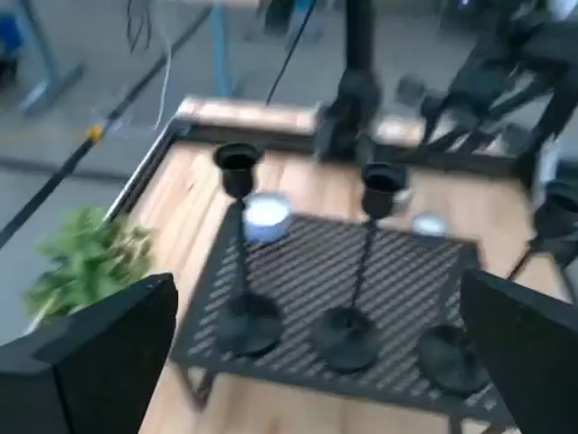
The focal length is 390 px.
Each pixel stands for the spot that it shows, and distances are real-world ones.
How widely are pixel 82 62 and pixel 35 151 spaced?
1068 mm

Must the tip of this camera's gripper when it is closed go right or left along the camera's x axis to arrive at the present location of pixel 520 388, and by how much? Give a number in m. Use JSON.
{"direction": "right", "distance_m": 0.040}

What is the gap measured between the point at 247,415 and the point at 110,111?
2413mm

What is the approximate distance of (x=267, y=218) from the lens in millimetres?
447

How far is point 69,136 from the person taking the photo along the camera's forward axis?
220.5 centimetres

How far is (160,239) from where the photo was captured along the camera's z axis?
63.9cm

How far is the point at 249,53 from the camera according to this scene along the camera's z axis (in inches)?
119.36

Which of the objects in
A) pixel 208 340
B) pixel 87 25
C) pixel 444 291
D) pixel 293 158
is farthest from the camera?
pixel 87 25

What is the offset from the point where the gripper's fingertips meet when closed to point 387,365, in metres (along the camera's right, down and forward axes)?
(0.083, 0.120, 0.257)

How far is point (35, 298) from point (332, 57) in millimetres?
3009

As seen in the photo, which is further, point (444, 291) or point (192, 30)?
point (192, 30)

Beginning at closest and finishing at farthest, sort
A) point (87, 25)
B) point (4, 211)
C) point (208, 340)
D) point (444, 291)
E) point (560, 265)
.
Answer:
point (208, 340)
point (444, 291)
point (560, 265)
point (4, 211)
point (87, 25)

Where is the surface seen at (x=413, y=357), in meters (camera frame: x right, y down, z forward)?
(0.120, 0.135, 0.374)

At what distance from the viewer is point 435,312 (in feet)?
1.348

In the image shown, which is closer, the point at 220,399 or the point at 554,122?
the point at 220,399

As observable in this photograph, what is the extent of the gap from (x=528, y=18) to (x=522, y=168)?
0.388 meters

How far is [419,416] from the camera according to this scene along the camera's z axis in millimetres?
465

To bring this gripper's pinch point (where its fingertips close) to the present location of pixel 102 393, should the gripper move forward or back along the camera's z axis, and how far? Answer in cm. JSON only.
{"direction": "back", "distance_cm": 3.9}

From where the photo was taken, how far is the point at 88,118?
7.690ft

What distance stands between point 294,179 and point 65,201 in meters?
1.524

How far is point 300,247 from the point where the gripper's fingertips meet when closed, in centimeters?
35.7

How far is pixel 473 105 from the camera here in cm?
49.2

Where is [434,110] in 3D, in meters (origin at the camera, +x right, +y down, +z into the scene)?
(0.191, -0.140, 0.514)

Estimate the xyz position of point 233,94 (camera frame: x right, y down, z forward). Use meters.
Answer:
(-0.368, -0.804, 2.569)

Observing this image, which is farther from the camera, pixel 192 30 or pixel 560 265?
pixel 192 30

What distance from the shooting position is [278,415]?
45.8 centimetres

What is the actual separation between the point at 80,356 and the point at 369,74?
0.710 m
